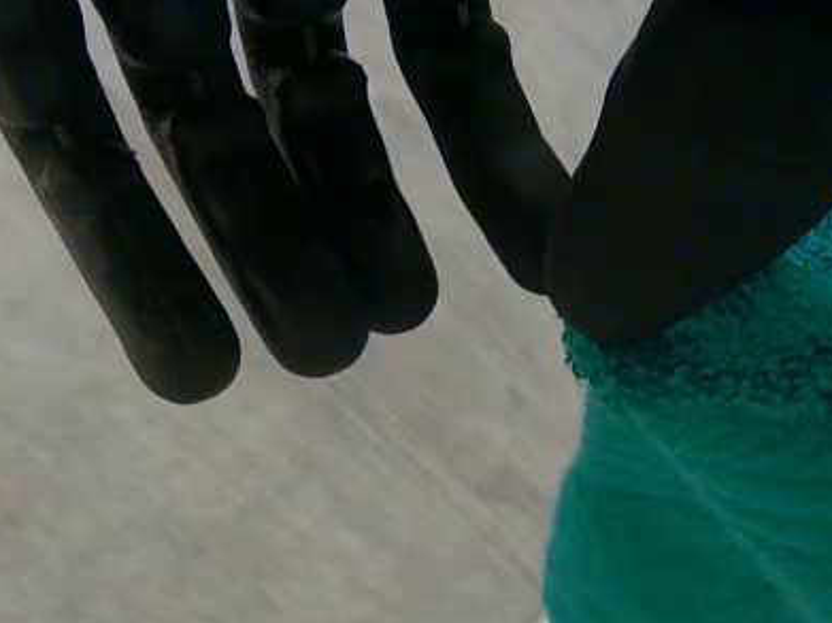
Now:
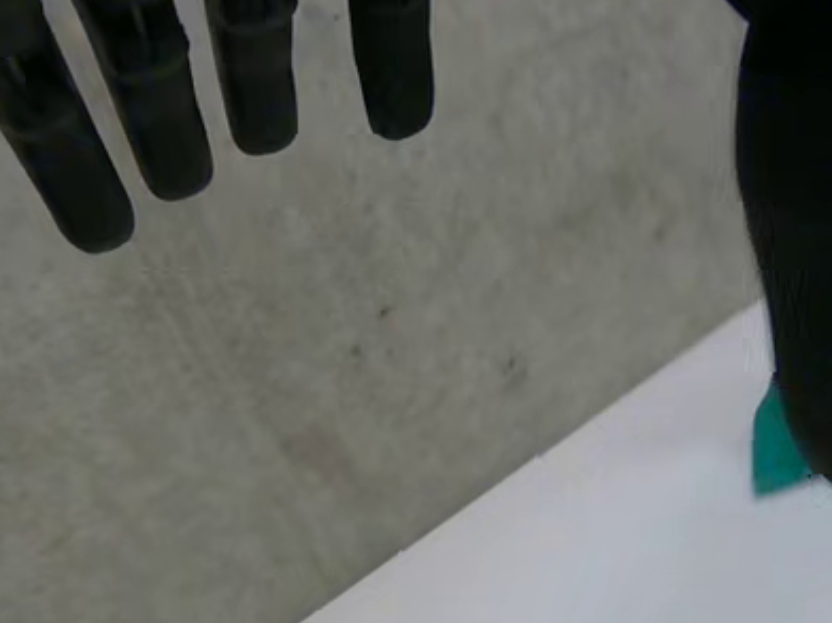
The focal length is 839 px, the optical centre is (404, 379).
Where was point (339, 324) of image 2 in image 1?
[491, 373]
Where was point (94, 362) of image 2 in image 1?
[310, 473]
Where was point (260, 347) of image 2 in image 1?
[434, 415]
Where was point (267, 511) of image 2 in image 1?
[481, 549]
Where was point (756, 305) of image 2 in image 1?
out of view
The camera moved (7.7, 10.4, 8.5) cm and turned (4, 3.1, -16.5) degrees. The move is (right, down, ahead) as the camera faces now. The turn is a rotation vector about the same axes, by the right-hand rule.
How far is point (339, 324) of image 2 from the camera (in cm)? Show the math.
Same point in image 1: (491, 373)
Lens distortion: small
Without the rotation = (491, 373) rotated by (-4, -3.1, 16.5) degrees = (436, 449)
Parallax in y = 449 − 324 = 125 px
Pixels from centre = 449 − 379 = 70 px
Depth = (focal length × move down − pixels from centre × move ahead) ÷ parallax = (839 × 10.4 − 70 × 8.5) ÷ 125 = (8725.6 − 595) ÷ 125 = 8130.6 ÷ 125 = 65.0 cm
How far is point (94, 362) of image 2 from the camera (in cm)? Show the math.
Same point in image 1: (310, 473)
Lens distortion: small
Without the rotation = (310, 473) rotated by (-4, -3.1, 16.5) degrees = (231, 495)
Parallax in x = 231 − 94 = 137 px
Pixels from centre = 231 − 404 = -173 px
Depth = (focal length × move right − pixels from centre × move ahead) ÷ parallax = (839 × 7.7 − (-173) × 8.5) ÷ 137 = (6460.3 − (-1470.5)) ÷ 137 = 7930.8 ÷ 137 = 57.9 cm
